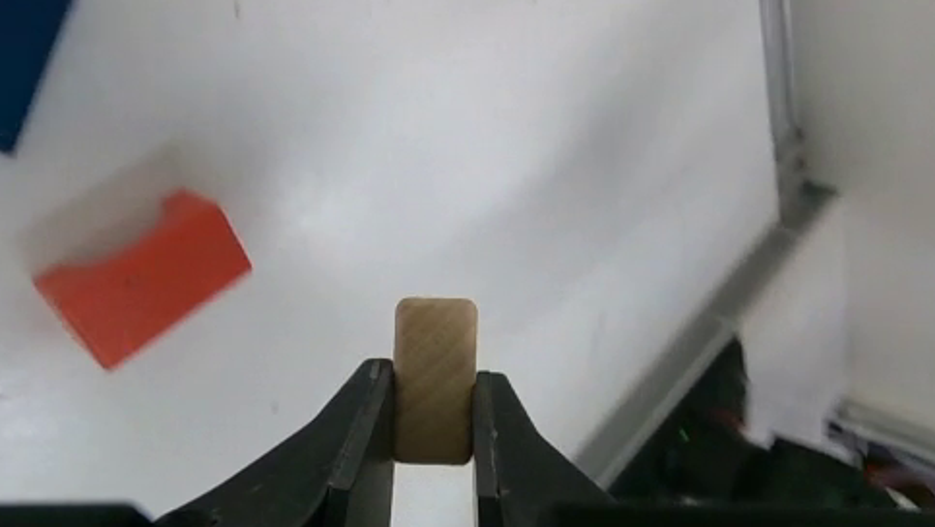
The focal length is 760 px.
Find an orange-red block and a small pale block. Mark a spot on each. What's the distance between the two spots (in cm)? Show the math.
Orange-red block: pixel (119, 301), depth ~ 24.0 cm
Small pale block: pixel (436, 328), depth ~ 14.2 cm
Gap in the image plane ~ 10.5 cm
Depth gap = 24.0 - 14.2 = 9.8 cm
Distance = sqrt(gap in the image plane**2 + depth gap**2) = sqrt(10.5**2 + 9.8**2) = 14.4 cm
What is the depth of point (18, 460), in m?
0.260
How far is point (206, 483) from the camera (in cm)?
31.6
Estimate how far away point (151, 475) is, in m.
0.297
